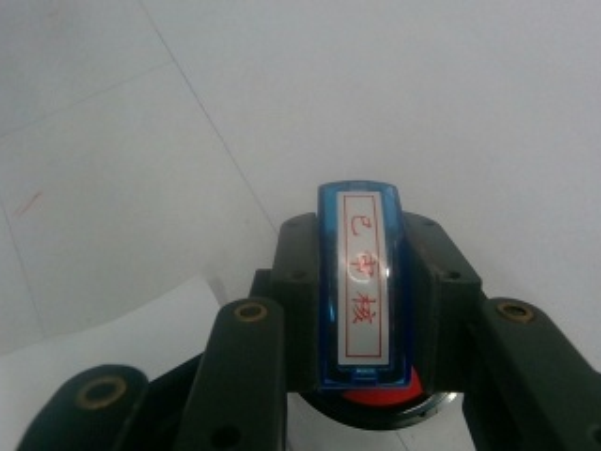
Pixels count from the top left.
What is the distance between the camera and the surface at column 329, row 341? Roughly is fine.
The surface at column 329, row 341 has a depth from the camera of 83 millimetres.
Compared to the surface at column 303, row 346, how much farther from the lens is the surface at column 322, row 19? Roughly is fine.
With the surface at column 303, row 346 set to zero depth, the surface at column 322, row 19 sits at 128 millimetres.
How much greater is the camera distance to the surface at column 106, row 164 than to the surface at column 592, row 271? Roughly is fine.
Depth-wise, the surface at column 106, row 164 exceeds the surface at column 592, row 271 by 29 millimetres.
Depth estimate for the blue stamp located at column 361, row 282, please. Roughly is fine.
Measured from the camera, the blue stamp located at column 361, row 282 is 83 millimetres away.
